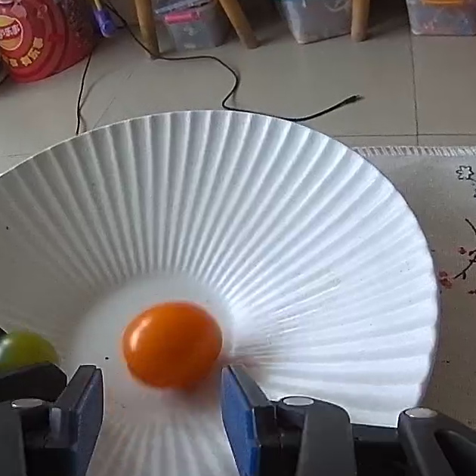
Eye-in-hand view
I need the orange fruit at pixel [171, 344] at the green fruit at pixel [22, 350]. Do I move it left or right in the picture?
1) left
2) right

1)

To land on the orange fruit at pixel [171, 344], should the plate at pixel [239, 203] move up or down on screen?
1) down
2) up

1)

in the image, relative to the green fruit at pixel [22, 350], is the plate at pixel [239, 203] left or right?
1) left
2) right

2)

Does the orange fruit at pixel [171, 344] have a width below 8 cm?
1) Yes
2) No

1)

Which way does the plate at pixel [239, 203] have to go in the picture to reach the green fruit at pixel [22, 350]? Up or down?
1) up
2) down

2)

